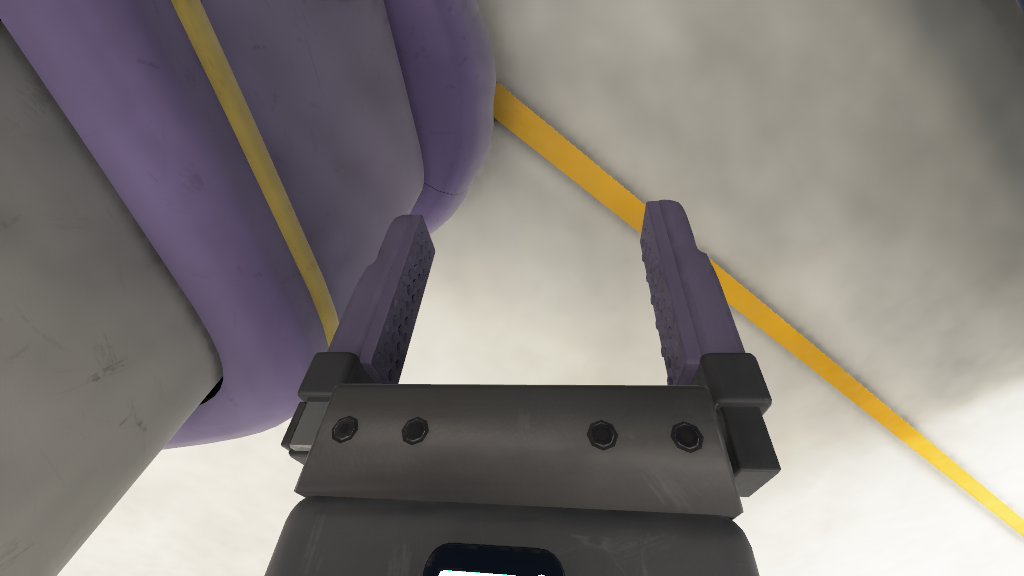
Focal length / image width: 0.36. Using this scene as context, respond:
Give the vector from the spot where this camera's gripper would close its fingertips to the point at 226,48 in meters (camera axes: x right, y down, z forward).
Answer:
(-0.105, -0.063, 0.007)

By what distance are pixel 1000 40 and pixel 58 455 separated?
1019 mm

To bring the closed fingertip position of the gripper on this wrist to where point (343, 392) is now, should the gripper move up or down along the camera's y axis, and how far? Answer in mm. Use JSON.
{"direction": "down", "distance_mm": 39}

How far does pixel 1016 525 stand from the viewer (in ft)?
4.10

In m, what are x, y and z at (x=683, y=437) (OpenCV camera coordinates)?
(0.027, 0.023, 0.062)

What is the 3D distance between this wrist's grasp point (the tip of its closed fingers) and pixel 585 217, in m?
0.57

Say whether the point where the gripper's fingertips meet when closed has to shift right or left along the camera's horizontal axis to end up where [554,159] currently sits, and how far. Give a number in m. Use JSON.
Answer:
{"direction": "right", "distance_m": 0.059}

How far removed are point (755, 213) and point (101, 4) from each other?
0.79 m

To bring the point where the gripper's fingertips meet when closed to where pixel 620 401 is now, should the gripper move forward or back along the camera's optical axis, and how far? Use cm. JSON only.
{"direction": "back", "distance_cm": 6.2}

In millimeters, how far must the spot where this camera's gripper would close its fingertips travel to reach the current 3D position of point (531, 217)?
554

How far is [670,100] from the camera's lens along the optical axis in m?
0.59

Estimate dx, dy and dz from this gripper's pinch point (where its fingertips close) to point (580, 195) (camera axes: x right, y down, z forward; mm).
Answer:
(107, -134, 529)

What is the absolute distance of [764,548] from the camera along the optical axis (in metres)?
1.29

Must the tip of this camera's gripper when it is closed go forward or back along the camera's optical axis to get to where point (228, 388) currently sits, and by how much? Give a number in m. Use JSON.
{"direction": "forward", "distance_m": 0.033}

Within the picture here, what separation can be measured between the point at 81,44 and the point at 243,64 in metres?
0.05

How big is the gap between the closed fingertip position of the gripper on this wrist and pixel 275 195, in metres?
0.10

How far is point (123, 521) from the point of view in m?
1.06

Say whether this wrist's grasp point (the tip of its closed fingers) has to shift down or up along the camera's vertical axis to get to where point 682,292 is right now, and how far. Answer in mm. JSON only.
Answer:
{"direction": "down", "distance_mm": 21}

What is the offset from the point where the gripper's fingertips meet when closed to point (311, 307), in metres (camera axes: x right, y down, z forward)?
(-0.091, 0.028, 0.039)

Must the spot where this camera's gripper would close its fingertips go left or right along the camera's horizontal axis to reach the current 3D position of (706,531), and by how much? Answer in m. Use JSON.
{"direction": "right", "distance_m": 0.020}
